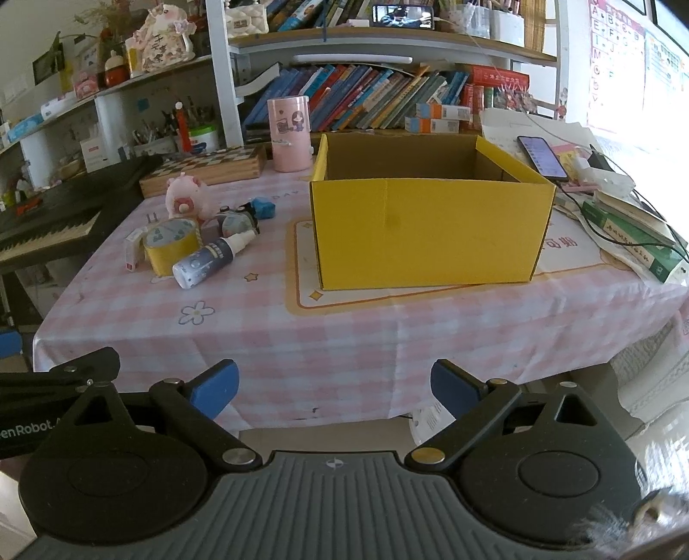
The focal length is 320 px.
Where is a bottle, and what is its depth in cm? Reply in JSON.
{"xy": [218, 253], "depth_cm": 36.2}
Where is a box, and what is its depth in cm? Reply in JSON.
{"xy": [408, 210], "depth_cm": 27.3}
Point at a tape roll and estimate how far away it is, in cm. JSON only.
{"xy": [173, 240], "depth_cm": 38.7}
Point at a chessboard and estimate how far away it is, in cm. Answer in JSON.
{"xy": [223, 166], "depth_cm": 62.2}
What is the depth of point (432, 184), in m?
0.256
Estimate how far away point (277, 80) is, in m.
0.716
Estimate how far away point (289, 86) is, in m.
0.728
